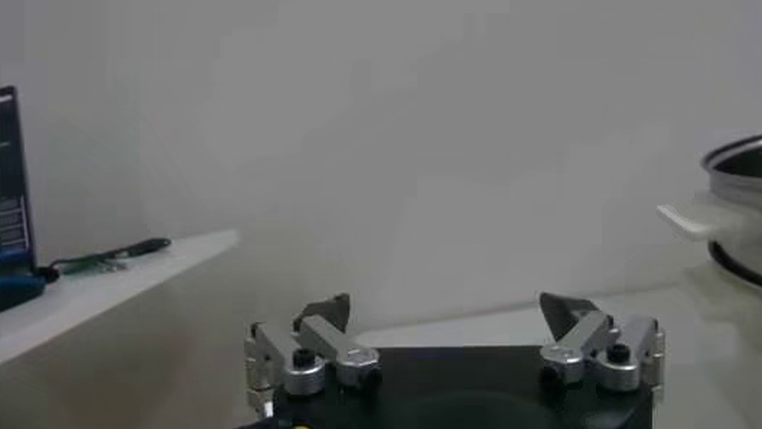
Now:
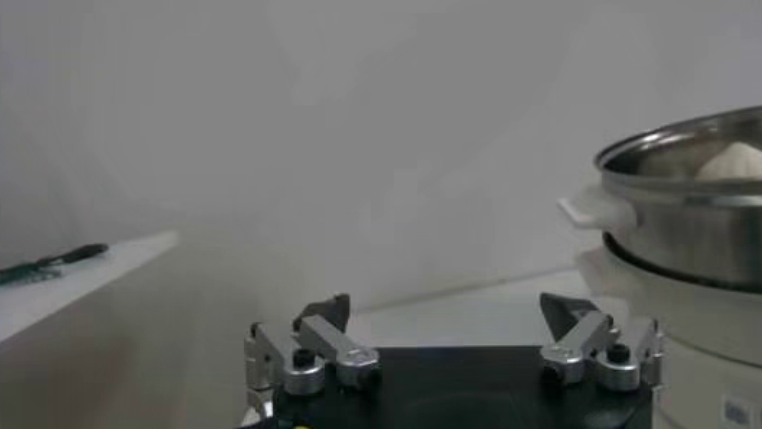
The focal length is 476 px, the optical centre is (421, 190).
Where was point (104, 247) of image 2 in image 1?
[167, 242]
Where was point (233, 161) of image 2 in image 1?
[294, 160]
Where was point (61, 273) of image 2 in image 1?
[126, 266]
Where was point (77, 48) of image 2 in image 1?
[150, 46]
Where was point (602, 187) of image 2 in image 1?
[712, 191]
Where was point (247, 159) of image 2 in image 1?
[308, 159]
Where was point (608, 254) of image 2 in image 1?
[720, 272]
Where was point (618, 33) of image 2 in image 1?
[711, 29]
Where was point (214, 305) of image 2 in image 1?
[270, 307]
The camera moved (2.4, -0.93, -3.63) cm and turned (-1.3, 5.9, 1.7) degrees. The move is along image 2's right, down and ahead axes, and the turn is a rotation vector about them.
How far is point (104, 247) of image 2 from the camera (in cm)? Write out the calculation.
Same point in image 1: (167, 242)
Lens distortion: small
With the camera's turn undone = (167, 242) rotated by (1.3, -5.9, -1.7) degrees = (103, 243)
Shift in y = 243 - 247 = -4 px, too small to triangulate
Estimated depth ~ 60.6 cm
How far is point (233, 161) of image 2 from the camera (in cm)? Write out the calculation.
Same point in image 1: (294, 160)
Lens distortion: small
With the camera's turn undone = (294, 160) rotated by (1.3, -5.9, -1.7) degrees = (239, 153)
Shift in y = 153 - 161 = -8 px, too small to triangulate
Estimated depth ~ 73.1 cm
